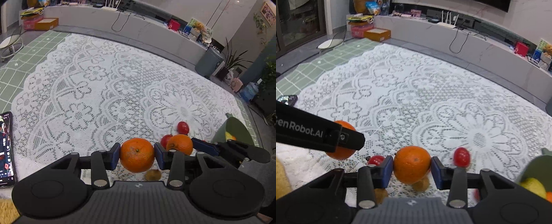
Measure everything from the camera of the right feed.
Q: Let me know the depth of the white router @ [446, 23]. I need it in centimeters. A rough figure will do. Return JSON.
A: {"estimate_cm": 157}
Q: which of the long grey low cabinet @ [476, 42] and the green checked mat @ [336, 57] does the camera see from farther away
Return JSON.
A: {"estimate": "long grey low cabinet"}
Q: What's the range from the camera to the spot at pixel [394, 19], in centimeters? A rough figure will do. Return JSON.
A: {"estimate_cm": 170}
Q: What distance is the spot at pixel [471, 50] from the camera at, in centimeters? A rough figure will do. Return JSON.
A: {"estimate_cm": 146}
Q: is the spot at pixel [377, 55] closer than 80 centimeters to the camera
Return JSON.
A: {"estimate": true}
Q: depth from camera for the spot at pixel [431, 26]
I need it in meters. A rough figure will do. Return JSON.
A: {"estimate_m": 1.53}
